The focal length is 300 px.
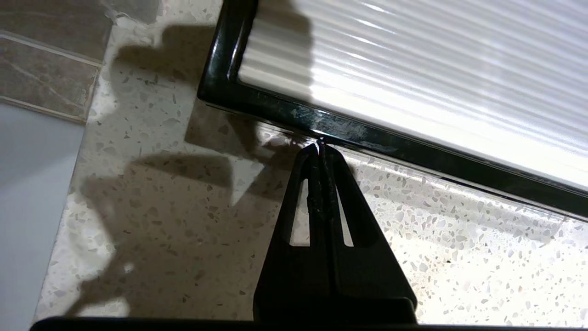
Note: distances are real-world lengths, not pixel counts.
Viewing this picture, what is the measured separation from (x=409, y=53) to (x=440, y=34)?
0.016 metres

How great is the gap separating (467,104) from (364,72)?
49mm

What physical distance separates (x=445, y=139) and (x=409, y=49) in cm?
4.1

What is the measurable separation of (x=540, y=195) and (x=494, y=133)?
0.120ft

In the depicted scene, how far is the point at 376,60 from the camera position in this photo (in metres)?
0.123

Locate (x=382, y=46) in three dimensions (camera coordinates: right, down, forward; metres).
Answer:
(0.037, -0.050, 0.123)

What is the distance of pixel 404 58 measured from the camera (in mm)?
125

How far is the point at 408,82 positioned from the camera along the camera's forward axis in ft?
0.412

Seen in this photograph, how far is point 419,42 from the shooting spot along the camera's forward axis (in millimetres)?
125

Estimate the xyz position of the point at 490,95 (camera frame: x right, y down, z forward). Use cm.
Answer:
(8.6, -3.2, 13.0)

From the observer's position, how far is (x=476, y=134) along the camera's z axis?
131mm

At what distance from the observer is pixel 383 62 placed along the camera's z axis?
0.406 ft

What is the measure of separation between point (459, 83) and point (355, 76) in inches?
1.85

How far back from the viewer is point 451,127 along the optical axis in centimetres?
12.9

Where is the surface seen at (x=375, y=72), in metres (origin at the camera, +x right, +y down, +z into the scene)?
(0.033, -0.039, 0.123)

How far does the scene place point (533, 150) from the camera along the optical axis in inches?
5.25

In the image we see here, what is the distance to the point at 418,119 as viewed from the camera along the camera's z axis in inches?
4.97
